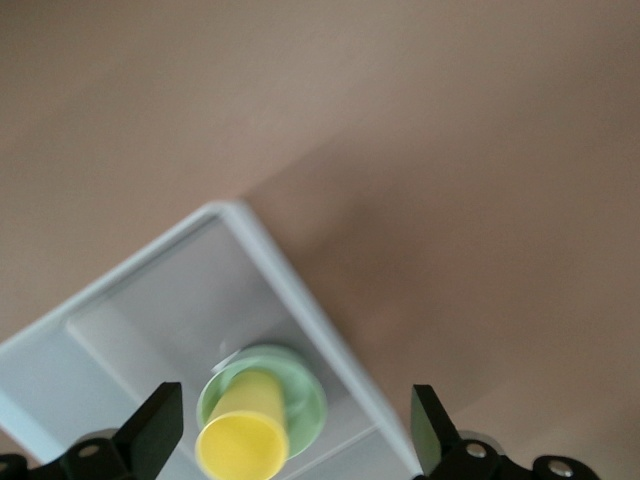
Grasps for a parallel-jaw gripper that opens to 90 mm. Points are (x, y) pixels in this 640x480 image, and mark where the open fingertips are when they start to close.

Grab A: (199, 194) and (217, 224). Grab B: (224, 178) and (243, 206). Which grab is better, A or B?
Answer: A

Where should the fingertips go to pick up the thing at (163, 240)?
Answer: [[177, 209], [198, 236]]

